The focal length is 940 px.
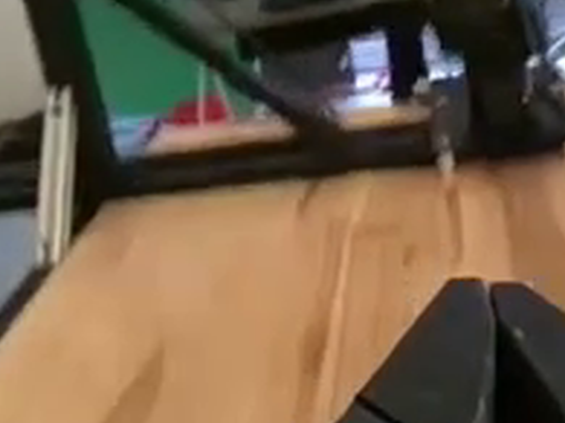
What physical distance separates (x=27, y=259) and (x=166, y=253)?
12.2 cm

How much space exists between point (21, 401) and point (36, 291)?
15.6 cm

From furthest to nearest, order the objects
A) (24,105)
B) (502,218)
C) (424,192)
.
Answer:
1. (24,105)
2. (424,192)
3. (502,218)

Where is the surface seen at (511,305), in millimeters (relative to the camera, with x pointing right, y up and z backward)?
(24, -10, -96)

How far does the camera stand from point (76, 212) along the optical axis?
0.83 metres

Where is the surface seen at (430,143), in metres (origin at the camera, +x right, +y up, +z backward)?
(0.129, 0.059, -0.799)

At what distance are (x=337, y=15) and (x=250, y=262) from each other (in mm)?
582

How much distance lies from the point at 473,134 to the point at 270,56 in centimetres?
50.3

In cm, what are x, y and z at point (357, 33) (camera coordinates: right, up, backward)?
(10.1, 23.3, -120.9)

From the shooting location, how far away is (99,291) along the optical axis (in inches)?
27.95

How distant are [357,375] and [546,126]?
336mm

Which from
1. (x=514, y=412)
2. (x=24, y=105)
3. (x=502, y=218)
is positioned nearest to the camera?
(x=514, y=412)

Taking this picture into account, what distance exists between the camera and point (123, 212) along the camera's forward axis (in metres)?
0.84

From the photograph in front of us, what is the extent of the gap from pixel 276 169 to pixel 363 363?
314 millimetres

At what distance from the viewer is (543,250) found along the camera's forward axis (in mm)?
629

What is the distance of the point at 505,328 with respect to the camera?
89mm

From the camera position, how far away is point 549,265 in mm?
611

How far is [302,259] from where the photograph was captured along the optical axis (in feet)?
2.27

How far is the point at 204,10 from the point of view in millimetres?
1247

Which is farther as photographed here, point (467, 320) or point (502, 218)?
point (502, 218)

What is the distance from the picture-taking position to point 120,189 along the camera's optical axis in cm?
86.3

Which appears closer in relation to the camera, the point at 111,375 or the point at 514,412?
the point at 514,412

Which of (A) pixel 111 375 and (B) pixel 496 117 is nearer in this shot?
(A) pixel 111 375
